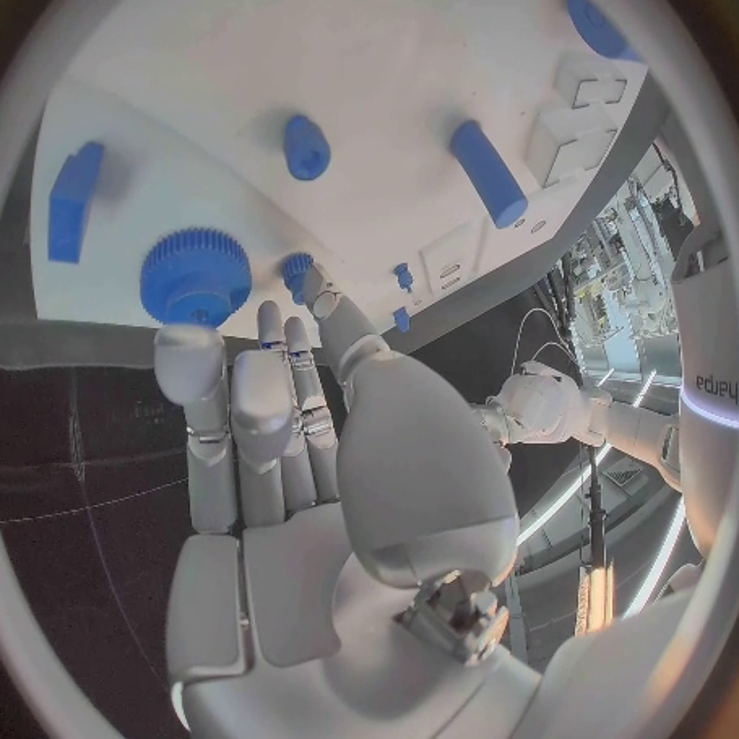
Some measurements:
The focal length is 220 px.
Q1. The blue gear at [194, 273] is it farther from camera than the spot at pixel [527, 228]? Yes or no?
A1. no

